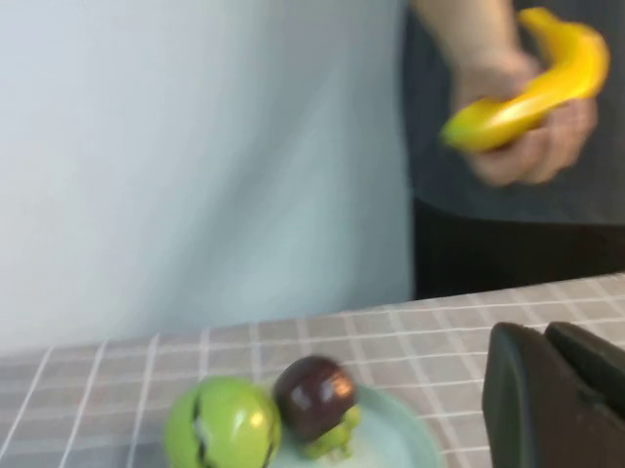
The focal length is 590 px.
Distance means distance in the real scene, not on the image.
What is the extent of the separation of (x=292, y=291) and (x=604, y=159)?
1.496 feet

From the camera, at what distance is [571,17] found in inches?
23.07

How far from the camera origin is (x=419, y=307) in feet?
2.052

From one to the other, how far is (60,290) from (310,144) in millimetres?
386

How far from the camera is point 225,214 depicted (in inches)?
31.94

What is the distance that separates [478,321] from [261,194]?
34.9 centimetres

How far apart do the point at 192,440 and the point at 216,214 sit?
1.560ft

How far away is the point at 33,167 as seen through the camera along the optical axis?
706mm

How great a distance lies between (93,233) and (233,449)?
1.605ft

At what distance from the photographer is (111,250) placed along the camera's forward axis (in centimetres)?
78.8

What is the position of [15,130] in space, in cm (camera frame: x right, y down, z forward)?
(-33.4, -13.4, 68.1)

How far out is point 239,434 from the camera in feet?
1.202

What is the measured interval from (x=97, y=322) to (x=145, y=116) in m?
0.304

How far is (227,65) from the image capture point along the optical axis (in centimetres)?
71.6

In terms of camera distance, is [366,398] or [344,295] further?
[344,295]

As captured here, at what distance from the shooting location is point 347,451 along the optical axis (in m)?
0.420

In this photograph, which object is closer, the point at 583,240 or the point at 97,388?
the point at 97,388

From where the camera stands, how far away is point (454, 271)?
2.656 feet

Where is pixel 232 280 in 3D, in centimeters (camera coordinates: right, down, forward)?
(-11.1, 4.8, 86.3)

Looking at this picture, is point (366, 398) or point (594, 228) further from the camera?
point (594, 228)

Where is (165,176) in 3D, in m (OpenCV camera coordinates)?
(-0.184, -0.090, 0.760)
